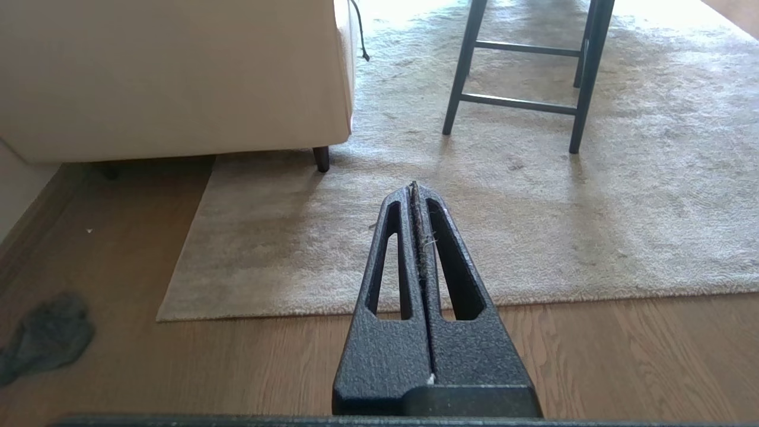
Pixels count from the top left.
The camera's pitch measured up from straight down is 41°.
